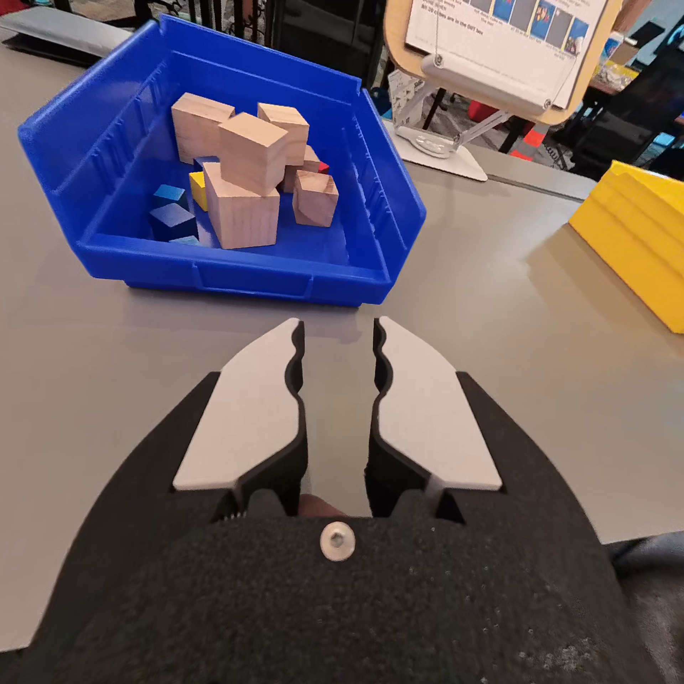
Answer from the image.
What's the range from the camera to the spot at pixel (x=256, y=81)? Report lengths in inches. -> 12.8
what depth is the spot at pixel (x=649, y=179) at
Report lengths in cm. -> 49.1
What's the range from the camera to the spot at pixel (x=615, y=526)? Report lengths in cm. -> 20.7
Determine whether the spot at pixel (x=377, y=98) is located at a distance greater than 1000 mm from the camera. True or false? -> true
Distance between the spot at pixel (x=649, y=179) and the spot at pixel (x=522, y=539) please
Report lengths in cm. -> 73.1
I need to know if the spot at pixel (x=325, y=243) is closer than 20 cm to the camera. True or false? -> false
